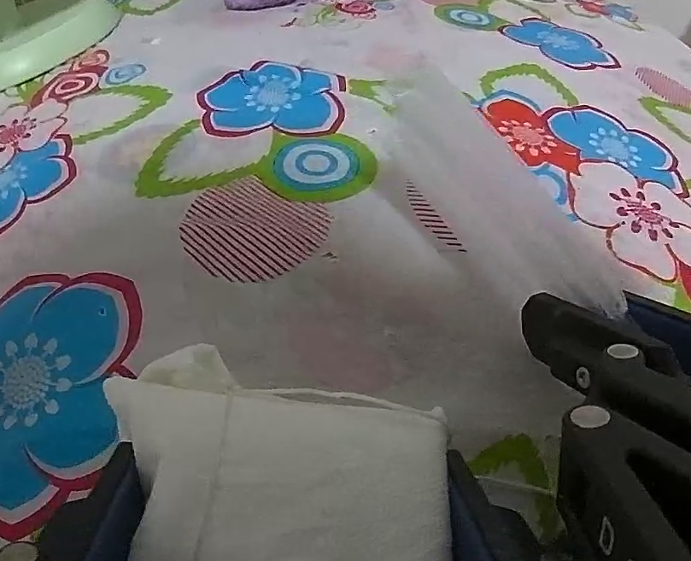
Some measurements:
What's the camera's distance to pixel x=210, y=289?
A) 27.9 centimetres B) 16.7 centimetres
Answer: B
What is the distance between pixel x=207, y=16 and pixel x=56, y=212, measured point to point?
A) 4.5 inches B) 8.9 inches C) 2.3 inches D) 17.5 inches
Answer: B
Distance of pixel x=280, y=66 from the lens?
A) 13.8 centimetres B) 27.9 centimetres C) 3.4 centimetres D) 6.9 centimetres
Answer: B
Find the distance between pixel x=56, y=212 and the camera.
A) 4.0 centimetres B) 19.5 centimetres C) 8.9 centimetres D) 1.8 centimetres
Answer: B
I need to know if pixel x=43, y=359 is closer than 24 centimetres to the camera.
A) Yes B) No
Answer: A
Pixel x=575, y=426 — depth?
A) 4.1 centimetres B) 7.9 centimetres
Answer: B
